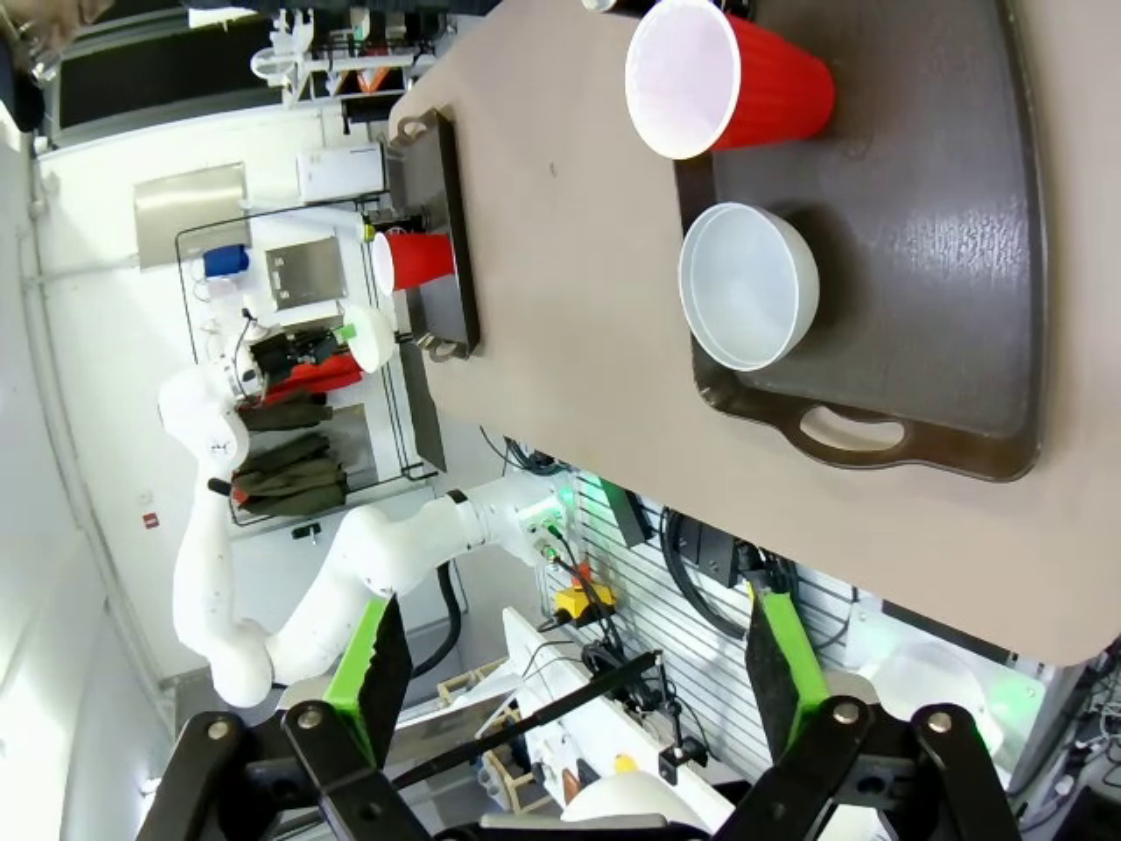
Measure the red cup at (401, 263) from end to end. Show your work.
True span ~ 12.7 cm
Endpoints: (373, 263), (454, 263)
Apparent span = 454 - 373 = 81 px
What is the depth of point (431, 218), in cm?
99.7
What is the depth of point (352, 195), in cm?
373.7
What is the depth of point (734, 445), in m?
0.53
